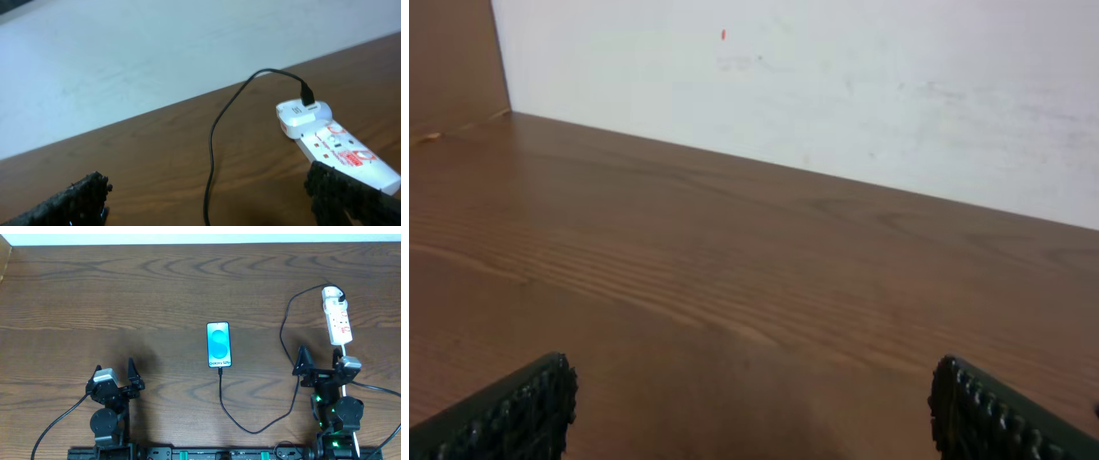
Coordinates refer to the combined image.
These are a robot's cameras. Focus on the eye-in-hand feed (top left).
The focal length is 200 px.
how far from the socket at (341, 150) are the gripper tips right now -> 249mm
